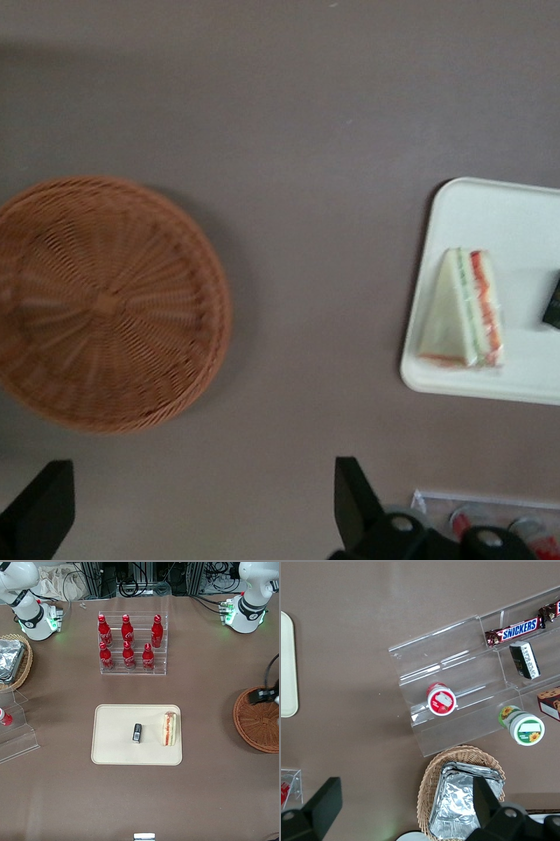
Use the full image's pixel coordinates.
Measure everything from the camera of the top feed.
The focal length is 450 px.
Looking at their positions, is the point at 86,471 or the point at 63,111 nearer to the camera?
the point at 63,111

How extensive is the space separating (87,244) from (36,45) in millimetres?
218

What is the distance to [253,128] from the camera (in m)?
0.509

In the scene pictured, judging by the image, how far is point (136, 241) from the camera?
1.690 feet

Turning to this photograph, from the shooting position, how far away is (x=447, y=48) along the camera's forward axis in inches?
19.74

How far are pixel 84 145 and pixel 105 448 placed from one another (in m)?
0.380

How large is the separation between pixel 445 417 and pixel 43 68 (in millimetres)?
636

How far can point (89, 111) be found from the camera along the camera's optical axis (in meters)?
0.496

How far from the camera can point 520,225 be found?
54.3 centimetres

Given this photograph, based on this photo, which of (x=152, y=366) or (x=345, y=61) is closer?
(x=345, y=61)

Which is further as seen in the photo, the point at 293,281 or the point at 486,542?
the point at 293,281

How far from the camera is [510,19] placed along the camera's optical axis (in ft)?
1.635

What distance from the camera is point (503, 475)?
2.016ft

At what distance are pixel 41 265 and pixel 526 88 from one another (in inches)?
23.06

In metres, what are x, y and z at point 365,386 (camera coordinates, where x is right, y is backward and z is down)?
(0.109, -0.579, 0.137)

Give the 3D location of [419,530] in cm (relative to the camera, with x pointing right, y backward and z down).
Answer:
(3.1, -10.0, 5.6)

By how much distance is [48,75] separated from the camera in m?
0.488
